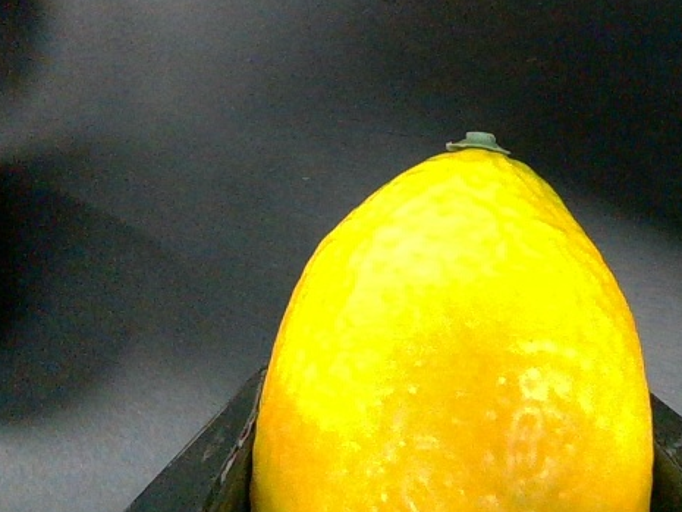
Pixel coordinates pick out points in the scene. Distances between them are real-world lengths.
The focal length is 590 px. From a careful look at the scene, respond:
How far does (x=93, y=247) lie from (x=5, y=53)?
82mm

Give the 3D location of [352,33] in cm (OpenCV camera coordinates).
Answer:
(0.4, -6.7, 17.5)

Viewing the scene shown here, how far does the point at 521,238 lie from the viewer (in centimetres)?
6.9

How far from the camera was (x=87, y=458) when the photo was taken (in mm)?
171

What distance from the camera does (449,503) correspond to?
6.0cm

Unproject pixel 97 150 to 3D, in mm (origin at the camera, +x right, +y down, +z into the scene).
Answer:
(-77, -34, 191)

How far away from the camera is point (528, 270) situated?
67 millimetres

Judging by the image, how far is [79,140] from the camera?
0.635ft

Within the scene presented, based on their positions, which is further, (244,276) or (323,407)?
(244,276)

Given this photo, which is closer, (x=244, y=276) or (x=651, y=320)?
(x=651, y=320)

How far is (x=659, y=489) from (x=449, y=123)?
0.11 metres

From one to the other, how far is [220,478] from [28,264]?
146mm

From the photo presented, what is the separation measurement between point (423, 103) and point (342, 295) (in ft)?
0.35

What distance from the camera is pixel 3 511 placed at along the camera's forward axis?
0.575ft

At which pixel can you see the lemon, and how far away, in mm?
[451, 383], 63 mm

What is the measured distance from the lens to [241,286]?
0.17 m

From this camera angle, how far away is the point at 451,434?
62 mm

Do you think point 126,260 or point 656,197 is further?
point 126,260
